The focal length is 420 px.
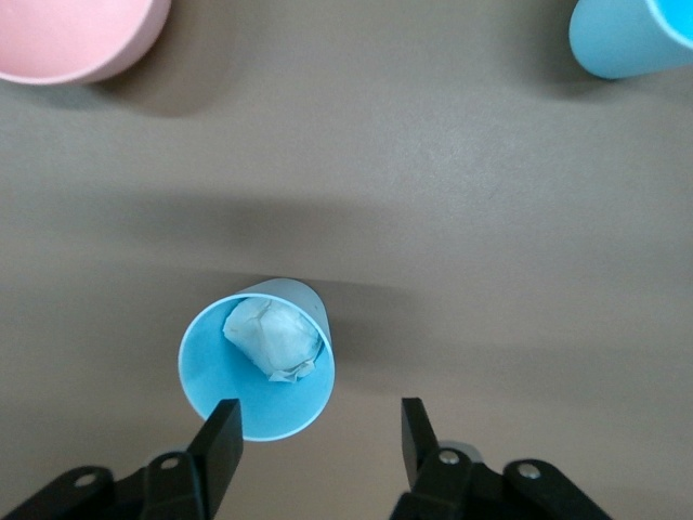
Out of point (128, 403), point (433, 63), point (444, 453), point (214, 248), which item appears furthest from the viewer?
point (128, 403)

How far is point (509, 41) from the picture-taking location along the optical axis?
24.2cm

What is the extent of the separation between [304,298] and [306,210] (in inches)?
2.41

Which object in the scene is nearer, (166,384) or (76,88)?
(76,88)

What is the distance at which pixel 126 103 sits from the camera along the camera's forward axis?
255 millimetres

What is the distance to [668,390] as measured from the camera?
0.277 meters

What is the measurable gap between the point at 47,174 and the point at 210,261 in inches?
4.60

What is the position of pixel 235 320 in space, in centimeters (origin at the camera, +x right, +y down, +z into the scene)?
(-6.8, 3.5, 24.9)

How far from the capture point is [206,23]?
0.245m

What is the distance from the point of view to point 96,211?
0.268m

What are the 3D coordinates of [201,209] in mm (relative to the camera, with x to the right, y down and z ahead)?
(-93, -33, 265)

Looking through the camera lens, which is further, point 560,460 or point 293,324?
point 560,460

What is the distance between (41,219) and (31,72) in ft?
0.295

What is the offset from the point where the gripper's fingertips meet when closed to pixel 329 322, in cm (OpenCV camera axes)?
(-0.2, -2.0, 11.2)

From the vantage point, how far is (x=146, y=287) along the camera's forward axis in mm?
276

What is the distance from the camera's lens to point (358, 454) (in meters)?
0.292

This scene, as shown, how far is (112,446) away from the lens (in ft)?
0.977

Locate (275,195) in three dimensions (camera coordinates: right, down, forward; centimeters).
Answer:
(-4.6, -4.1, 26.2)

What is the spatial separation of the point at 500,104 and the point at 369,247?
0.116m

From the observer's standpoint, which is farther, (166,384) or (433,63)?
(166,384)

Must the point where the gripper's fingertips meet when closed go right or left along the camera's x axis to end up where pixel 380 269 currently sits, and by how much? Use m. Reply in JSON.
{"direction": "right", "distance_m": 0.031}

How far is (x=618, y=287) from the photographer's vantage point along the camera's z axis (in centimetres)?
26.6

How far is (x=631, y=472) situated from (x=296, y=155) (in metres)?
0.314

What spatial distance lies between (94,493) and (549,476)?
0.110 metres

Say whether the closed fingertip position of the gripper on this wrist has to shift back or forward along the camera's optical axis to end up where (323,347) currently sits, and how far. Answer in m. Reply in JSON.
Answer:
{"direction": "forward", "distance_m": 0.094}

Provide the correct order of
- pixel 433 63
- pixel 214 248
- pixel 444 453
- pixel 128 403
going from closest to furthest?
pixel 444 453 → pixel 433 63 → pixel 214 248 → pixel 128 403

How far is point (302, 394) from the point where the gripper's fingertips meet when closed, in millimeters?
72
